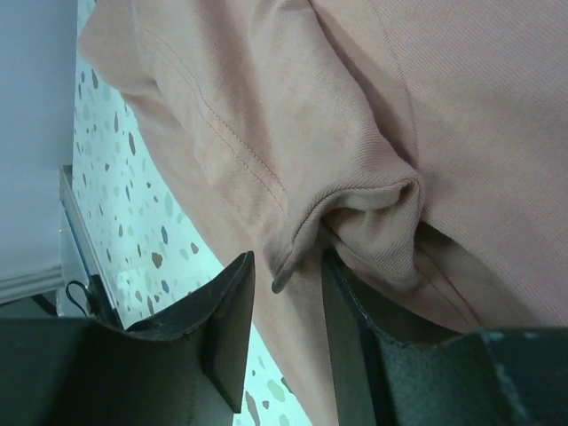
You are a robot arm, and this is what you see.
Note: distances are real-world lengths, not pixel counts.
How far from point (423, 181) is point (267, 314)?
=> 4.3 inches
Say the depth of point (267, 314).
=> 6.9 inches
What's the distance to point (377, 268) from the camera position?
=> 4.3 inches
What's the depth of point (300, 306) in this frame?
=> 6.1 inches
Point (74, 155) is how far from the camera?
=> 19.7 inches
